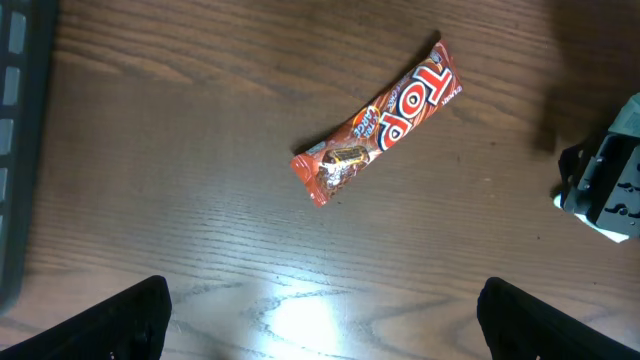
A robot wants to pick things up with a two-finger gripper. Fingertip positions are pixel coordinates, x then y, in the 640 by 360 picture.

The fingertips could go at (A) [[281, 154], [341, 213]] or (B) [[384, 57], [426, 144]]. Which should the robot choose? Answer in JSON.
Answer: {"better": "B", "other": "off_balance"}

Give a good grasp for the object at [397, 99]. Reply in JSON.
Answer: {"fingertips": [[383, 66], [399, 157]]}

